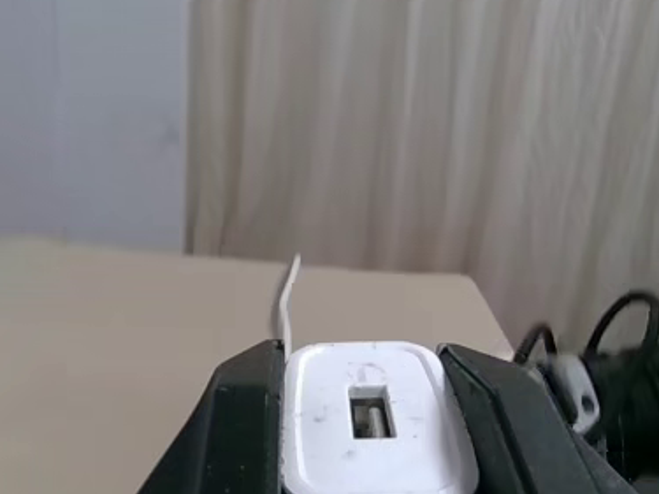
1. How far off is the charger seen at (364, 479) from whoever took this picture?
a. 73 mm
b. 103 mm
a
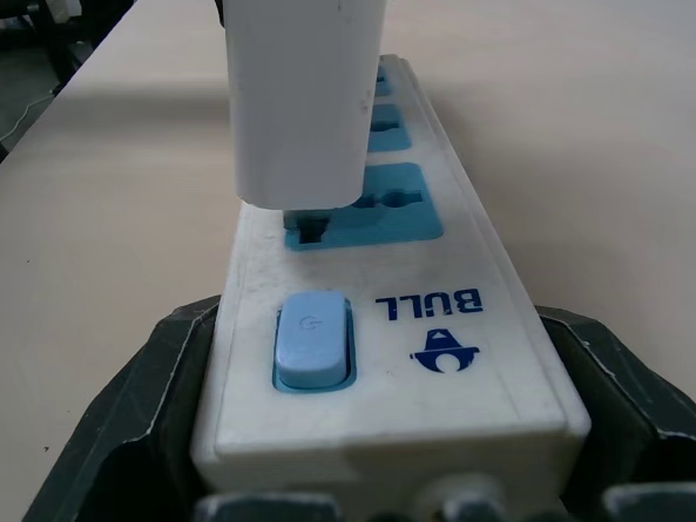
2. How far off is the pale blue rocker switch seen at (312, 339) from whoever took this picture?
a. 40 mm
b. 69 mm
b
